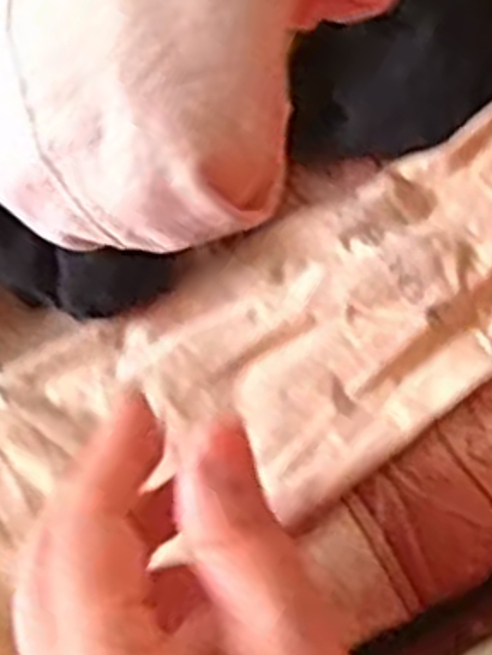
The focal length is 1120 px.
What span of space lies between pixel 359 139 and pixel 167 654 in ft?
0.641

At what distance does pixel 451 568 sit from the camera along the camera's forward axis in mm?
343

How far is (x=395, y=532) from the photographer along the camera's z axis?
33.9 centimetres

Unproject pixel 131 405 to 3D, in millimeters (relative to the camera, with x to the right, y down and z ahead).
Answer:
(-29, 20, 290)

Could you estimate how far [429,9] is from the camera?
0.367 meters

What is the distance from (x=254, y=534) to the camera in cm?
25.6

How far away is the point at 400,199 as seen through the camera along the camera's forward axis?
14.75 inches

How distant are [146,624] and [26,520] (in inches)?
4.42

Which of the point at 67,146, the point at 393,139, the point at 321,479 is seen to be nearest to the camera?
the point at 67,146

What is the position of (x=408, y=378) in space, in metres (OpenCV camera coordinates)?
(0.051, 0.016, 0.352)

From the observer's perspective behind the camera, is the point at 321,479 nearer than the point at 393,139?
Yes

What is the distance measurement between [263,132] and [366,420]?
148 millimetres

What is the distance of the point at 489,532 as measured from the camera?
34.2 cm

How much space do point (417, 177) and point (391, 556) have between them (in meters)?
0.127

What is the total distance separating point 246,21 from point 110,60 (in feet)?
0.091

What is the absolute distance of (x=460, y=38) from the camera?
1.228ft

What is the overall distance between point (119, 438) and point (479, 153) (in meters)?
0.167

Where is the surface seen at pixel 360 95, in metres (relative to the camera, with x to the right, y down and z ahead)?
(0.038, -0.078, 0.370)

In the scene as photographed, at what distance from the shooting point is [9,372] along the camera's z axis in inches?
14.37

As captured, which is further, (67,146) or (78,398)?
(78,398)

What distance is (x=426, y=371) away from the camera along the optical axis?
35.2 cm

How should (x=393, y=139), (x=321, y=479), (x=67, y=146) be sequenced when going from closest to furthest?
1. (x=67, y=146)
2. (x=321, y=479)
3. (x=393, y=139)

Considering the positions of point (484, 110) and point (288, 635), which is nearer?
point (288, 635)
